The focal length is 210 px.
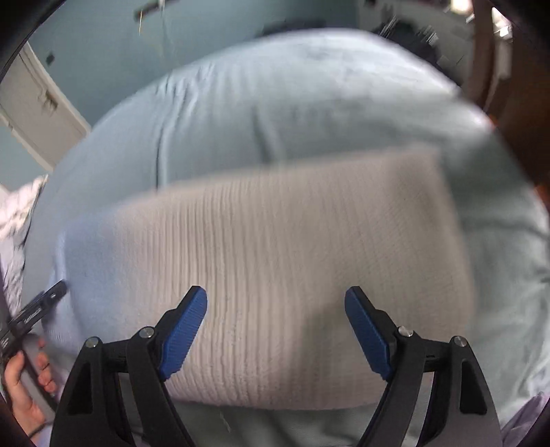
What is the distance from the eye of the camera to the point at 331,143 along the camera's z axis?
0.910 ft

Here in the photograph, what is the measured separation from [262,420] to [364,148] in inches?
13.97

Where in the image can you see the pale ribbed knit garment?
(275, 268)

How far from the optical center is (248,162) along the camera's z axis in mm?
294

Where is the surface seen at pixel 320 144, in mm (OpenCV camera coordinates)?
(60, -137, 280)

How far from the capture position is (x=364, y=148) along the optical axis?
0.27m

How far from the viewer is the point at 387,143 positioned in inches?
10.24

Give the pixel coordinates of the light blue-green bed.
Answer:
(292, 103)

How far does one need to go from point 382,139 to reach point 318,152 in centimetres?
10.4

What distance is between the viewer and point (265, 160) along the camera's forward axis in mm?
289

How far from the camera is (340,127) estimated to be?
0.29 metres

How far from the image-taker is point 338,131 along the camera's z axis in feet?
0.94

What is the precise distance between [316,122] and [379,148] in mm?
110

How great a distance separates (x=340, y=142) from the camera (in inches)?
10.88

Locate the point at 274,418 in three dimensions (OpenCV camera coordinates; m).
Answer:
(-0.004, 0.173, 0.152)
